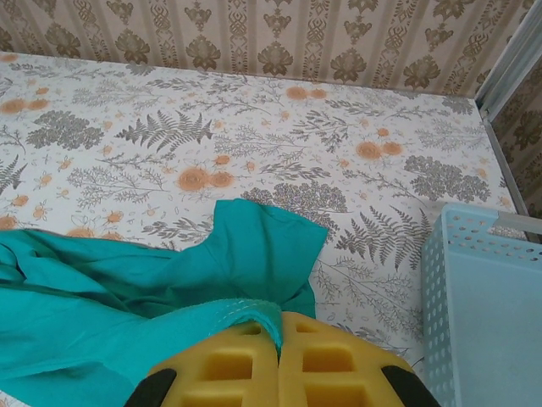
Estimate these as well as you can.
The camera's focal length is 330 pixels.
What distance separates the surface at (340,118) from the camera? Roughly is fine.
58 cm

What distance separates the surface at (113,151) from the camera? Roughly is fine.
52 cm

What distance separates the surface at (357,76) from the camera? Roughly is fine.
65 cm

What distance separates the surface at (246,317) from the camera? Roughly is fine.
8 cm

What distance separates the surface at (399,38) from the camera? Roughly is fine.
58 cm

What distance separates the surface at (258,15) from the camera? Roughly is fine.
58 cm

